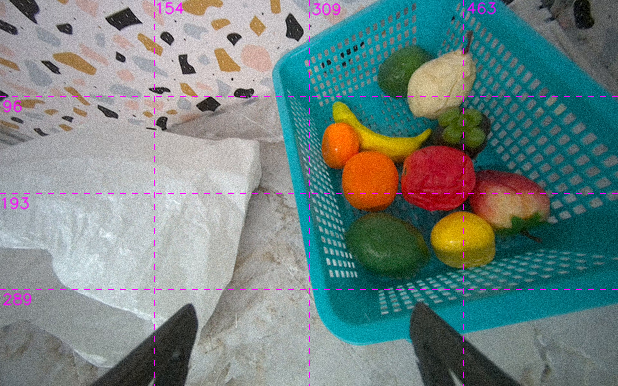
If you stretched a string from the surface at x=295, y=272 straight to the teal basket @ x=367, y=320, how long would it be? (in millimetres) 149 mm
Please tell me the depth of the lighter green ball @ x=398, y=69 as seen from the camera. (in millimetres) 304 mm
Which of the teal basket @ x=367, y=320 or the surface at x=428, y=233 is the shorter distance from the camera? the teal basket @ x=367, y=320
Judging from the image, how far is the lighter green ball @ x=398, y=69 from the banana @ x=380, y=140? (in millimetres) 101 mm
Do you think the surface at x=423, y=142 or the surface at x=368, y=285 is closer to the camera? the surface at x=368, y=285
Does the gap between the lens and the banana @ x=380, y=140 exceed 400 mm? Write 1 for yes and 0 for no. 0
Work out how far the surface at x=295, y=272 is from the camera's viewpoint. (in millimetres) 306 mm
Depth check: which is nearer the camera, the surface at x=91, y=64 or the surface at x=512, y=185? the surface at x=512, y=185
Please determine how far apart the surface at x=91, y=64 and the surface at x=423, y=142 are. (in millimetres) 625 mm
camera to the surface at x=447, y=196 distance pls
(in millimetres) 228 mm
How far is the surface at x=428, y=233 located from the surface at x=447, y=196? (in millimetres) 57 mm
